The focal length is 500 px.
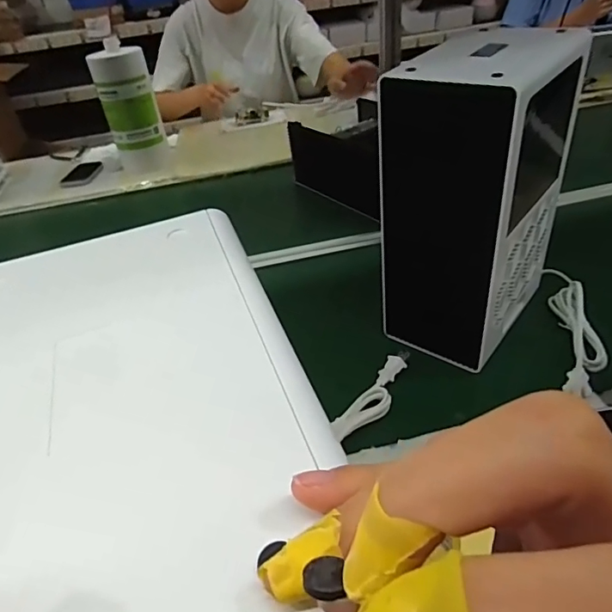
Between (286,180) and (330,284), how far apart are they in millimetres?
509

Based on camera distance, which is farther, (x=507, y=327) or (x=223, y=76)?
(x=223, y=76)

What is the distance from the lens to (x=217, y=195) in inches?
48.12

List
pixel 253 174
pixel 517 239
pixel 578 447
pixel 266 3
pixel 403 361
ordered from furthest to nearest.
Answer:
1. pixel 266 3
2. pixel 253 174
3. pixel 403 361
4. pixel 517 239
5. pixel 578 447

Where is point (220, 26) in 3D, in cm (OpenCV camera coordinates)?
(-25.2, -82.5, 146.1)

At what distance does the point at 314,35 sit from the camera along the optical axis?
4.758ft

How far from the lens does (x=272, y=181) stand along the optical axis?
3.925 ft

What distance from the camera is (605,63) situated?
132.1 centimetres

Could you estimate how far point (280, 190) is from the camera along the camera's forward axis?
3.947 ft

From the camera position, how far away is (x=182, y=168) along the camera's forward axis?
1.220m

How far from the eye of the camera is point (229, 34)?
1464mm

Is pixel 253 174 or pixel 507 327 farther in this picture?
pixel 253 174

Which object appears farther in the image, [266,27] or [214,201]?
[266,27]

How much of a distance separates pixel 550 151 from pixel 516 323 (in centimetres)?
23.5

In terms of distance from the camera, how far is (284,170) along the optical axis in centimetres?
117.4

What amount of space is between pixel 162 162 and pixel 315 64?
56.5cm

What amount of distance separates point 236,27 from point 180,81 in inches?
9.13

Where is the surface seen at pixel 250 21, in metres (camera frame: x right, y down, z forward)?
(-0.161, -0.825, 1.438)

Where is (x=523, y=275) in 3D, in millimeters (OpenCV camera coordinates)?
(280, -39, 636)

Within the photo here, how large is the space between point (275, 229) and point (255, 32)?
2.117 feet

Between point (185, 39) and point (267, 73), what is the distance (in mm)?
261

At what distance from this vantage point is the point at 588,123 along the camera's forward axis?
1.460 m

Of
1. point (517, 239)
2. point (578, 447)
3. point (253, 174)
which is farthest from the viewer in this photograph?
point (253, 174)
